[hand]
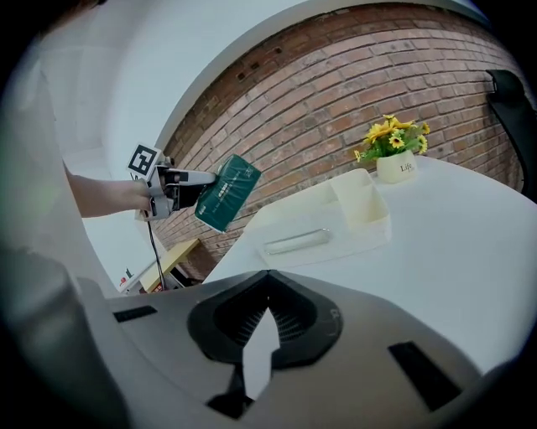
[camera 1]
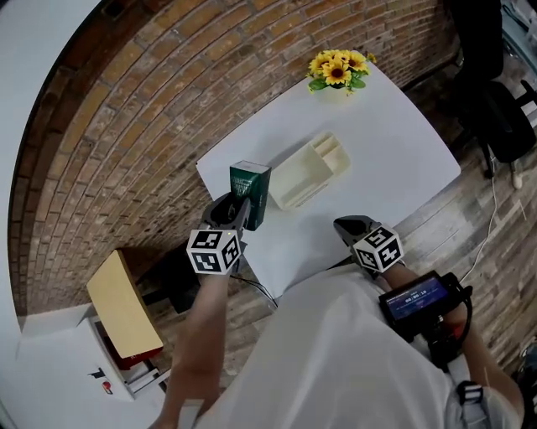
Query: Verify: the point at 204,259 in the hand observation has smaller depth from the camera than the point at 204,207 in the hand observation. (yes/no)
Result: no
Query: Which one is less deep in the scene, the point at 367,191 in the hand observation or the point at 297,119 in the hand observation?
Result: point at 367,191 in the hand observation
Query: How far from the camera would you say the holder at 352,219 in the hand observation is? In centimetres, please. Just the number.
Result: 16.7
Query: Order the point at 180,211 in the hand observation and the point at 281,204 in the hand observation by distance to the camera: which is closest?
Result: point at 281,204 in the hand observation
